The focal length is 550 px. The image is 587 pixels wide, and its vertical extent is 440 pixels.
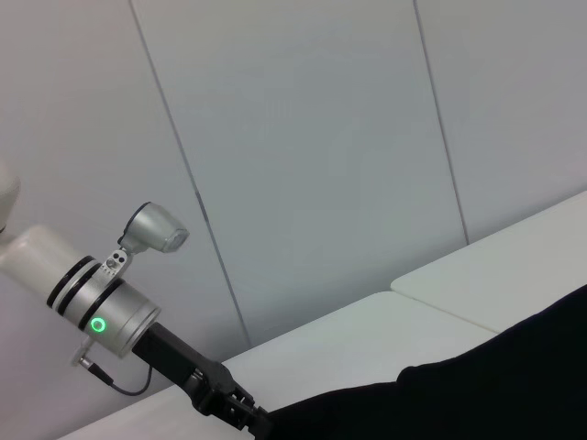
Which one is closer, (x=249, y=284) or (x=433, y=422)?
(x=433, y=422)

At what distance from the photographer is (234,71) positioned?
0.769 metres

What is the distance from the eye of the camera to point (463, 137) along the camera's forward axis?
0.908m

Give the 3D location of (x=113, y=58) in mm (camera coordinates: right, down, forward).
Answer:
(-237, -209, 716)

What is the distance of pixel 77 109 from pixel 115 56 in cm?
8.3

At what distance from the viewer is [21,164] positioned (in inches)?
27.79

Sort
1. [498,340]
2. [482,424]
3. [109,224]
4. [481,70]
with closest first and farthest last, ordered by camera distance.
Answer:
[482,424] → [498,340] → [109,224] → [481,70]

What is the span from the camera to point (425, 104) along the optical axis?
874 millimetres

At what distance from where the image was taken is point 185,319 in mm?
813

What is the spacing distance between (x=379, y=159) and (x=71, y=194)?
17.60 inches

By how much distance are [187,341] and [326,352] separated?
22.7cm

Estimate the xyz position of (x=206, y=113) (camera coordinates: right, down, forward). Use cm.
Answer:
(-12.7, -15.0, 76.8)

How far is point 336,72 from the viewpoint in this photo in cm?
81.7

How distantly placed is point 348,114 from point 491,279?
0.314 metres

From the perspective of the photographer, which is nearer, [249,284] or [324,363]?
[324,363]

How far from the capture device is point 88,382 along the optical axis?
774mm

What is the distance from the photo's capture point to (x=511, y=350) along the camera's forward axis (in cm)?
58.1

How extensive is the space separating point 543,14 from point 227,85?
0.534 meters

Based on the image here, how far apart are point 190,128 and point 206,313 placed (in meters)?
0.269

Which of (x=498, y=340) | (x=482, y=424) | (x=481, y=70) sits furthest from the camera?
(x=481, y=70)

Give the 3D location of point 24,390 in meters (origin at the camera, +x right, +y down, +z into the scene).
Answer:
(-0.365, 0.226, 0.746)

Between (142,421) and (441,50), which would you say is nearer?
(142,421)

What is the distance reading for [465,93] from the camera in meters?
0.893
